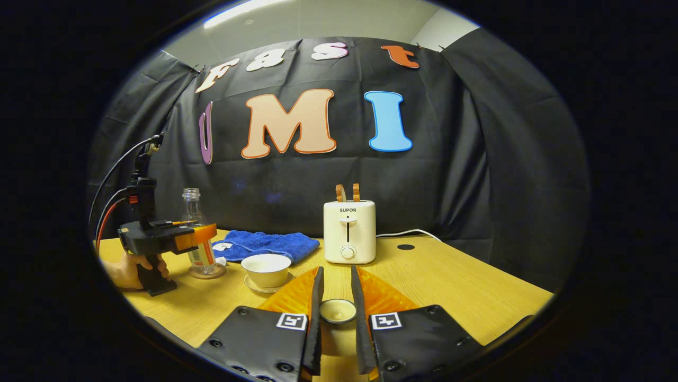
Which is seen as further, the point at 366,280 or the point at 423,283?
the point at 423,283

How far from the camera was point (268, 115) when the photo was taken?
0.565 metres

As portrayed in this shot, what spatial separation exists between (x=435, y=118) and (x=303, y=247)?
737mm

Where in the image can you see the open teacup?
(266, 269)

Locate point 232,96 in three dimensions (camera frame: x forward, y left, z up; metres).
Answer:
(0.566, 0.532, 0.554)

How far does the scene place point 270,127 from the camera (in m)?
0.571

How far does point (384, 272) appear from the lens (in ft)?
1.088

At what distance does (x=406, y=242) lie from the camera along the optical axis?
1.801 feet

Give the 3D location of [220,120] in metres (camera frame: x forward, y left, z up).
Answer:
(0.569, 0.560, 0.399)

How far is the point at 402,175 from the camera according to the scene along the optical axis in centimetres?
58.4

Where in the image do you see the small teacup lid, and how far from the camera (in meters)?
[338,311], 0.091 meters

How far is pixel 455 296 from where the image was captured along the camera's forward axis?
0.184m

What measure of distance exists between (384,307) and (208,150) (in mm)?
821

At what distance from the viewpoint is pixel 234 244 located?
45.6 cm

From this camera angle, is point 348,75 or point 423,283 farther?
point 348,75

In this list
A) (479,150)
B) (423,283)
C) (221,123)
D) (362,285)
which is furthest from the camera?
(221,123)

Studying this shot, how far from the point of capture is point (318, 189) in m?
0.617

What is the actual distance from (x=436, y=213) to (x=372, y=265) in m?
0.381

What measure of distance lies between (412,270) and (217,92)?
3.966ft

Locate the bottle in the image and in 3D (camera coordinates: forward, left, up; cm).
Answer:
[202, 258], at (23.5, 27.9, -14.4)
